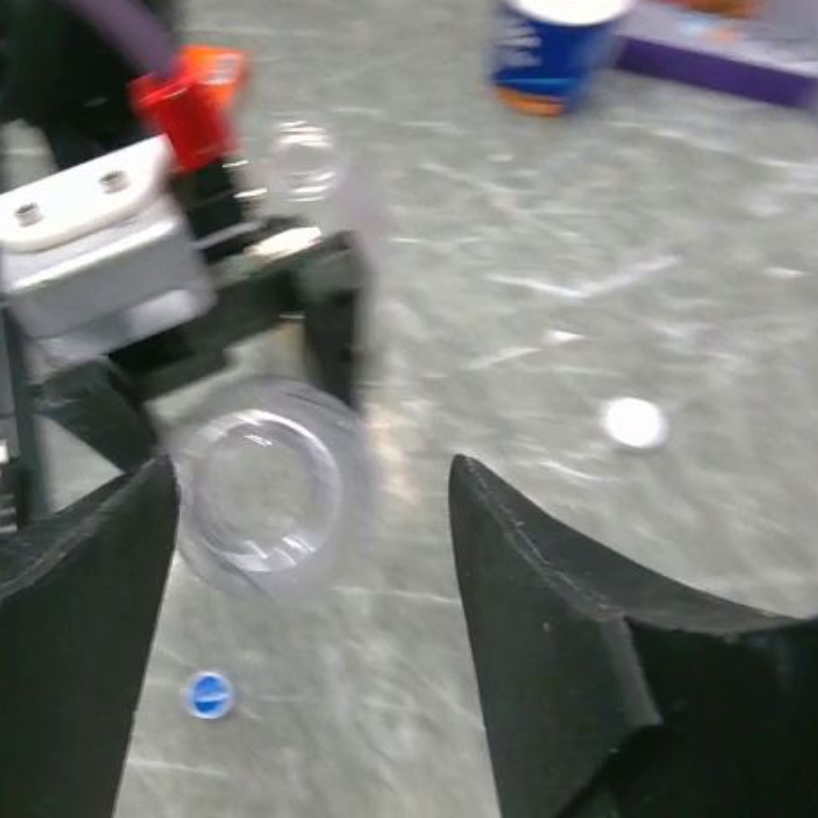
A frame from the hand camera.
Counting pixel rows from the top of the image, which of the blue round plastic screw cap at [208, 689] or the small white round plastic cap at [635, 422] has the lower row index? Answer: The small white round plastic cap.
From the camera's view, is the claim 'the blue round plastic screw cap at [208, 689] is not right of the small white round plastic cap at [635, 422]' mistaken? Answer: No.
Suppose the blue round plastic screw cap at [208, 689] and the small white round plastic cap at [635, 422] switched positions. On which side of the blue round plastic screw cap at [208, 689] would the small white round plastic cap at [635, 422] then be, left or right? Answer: Left.
